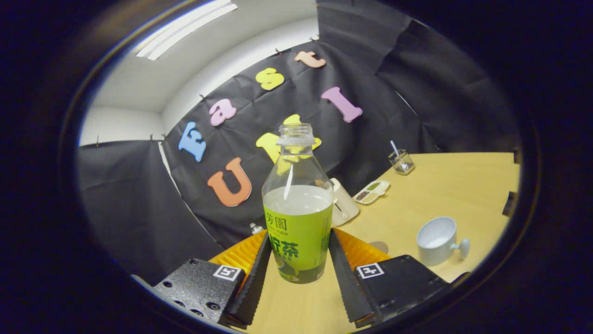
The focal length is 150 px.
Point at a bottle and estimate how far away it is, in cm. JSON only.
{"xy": [297, 190], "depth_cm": 10.8}
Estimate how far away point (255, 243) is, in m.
0.11
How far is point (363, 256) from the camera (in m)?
0.08
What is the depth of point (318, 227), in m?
0.11
